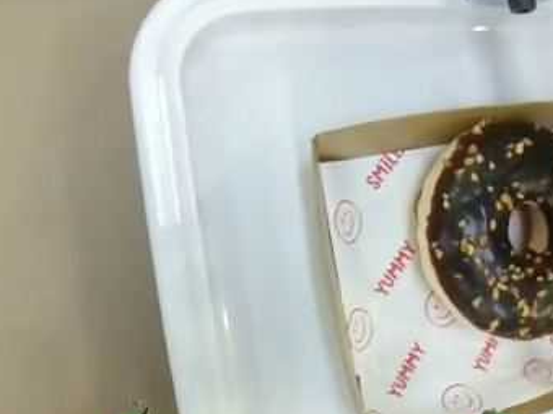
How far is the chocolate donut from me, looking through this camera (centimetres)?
23.7

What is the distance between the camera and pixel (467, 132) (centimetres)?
23.5

